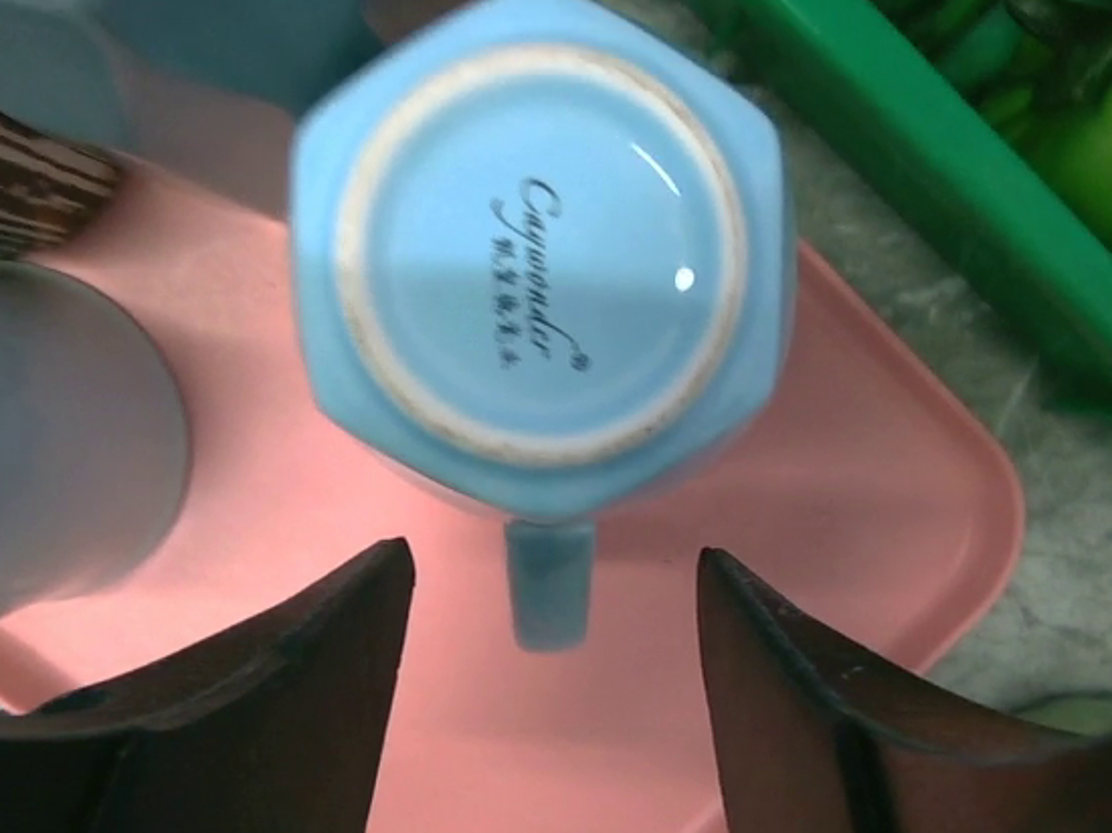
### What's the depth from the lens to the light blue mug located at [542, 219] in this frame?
90 millimeters

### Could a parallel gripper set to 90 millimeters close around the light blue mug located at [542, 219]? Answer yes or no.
yes

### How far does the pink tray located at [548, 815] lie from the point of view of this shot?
223 millimeters

